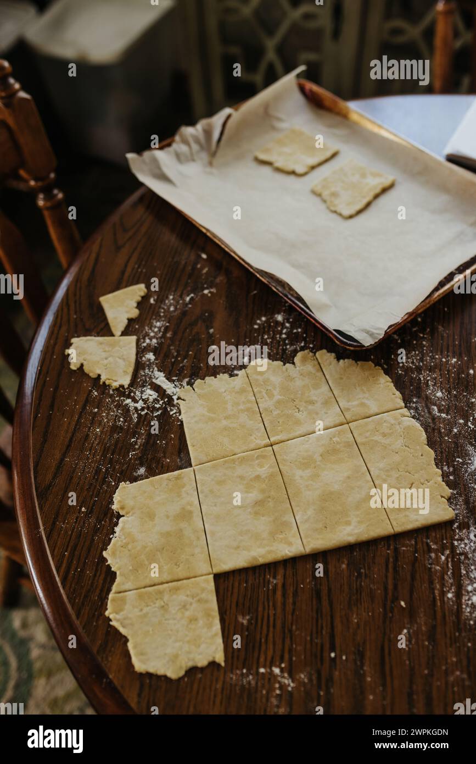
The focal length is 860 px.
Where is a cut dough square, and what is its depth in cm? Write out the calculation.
Location: (246, 511)
Opposite edges: (232, 457), (261, 564)
Size in pixels = sqrt((261 - 232)^2 + (564 - 457)^2) = 111 px
Physical size: about 8.5 cm
Distance from the camera = focal length * physical size / size in pixels = 860 * 8.5 / 111 = 65.9 cm
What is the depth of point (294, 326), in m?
0.773
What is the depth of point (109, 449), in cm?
69.5
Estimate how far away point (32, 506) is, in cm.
66.4
